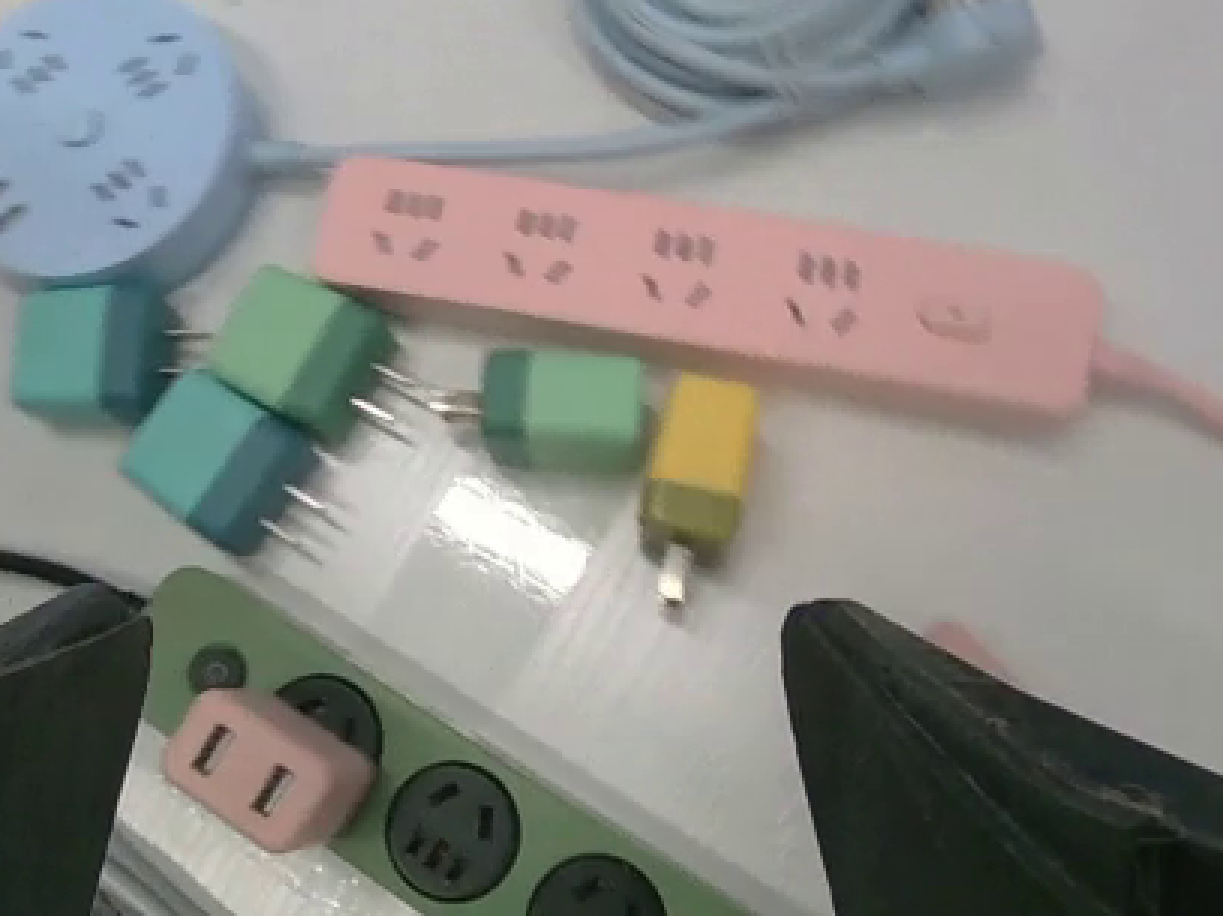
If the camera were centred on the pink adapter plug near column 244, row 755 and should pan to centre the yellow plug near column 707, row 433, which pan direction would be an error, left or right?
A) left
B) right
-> A
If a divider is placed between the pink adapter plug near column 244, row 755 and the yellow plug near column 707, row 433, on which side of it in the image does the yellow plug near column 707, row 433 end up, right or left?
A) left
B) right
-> B
